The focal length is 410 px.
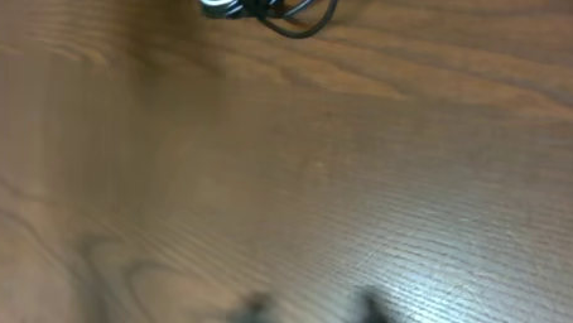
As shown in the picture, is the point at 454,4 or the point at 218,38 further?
the point at 218,38

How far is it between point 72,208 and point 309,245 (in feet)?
1.166

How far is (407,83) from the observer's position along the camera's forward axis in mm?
256

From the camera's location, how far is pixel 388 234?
260mm

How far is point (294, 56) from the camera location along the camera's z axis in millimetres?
311

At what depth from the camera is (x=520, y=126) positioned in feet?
0.709

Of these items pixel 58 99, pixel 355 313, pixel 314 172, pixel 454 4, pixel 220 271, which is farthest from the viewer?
pixel 58 99

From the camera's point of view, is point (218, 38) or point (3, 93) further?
point (3, 93)

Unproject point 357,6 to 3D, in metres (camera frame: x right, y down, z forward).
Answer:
(0.048, -0.104, 0.279)

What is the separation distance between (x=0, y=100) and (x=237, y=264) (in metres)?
0.545

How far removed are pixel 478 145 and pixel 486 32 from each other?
0.209 feet

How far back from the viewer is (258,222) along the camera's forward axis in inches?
12.90

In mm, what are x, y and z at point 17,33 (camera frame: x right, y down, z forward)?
(-394, -187, 622)

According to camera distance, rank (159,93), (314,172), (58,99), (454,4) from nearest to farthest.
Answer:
(454,4)
(314,172)
(159,93)
(58,99)

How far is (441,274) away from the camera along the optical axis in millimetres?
238

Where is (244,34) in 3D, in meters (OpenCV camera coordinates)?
(-0.034, -0.103, 0.343)

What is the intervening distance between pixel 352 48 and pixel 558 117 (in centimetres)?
13.2

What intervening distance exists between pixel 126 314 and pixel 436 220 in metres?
0.352

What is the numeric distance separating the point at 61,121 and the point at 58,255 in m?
0.173

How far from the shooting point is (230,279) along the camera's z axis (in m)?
0.345

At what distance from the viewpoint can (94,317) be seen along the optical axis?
48.0 cm

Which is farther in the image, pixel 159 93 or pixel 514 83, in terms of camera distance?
pixel 159 93

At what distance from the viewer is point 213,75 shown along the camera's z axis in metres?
0.363
